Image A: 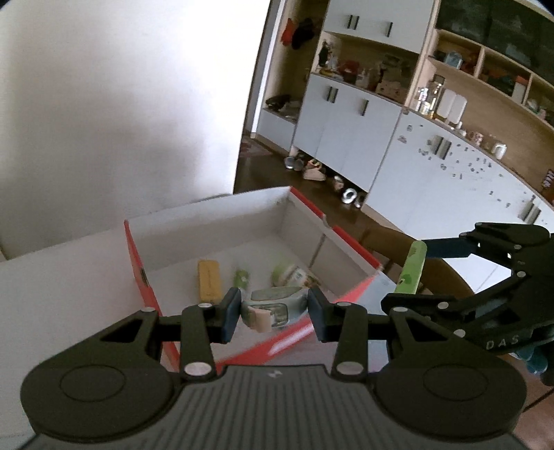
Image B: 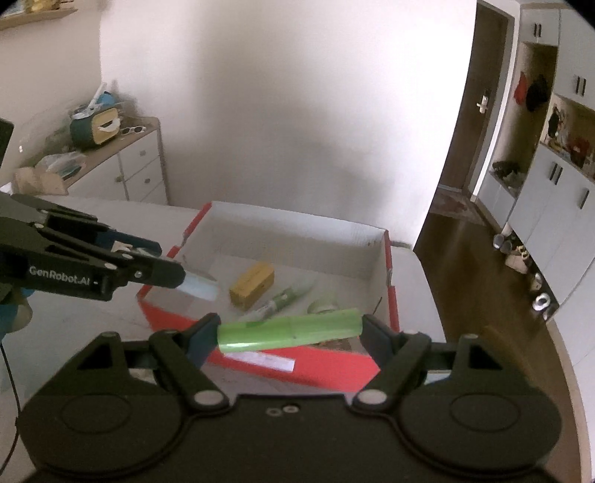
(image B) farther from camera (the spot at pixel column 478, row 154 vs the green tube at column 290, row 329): The spot at pixel column 478, row 154
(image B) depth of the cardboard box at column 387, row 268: 0.32 meters
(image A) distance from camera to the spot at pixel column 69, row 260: 0.32 meters
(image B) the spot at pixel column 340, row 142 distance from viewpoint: 1.02 meters
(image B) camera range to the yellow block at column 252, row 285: 0.38 meters
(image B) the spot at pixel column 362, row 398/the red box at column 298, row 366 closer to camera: The spot at pixel column 362, row 398
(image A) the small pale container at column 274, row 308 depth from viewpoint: 0.12 meters
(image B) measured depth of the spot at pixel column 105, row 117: 0.79 meters
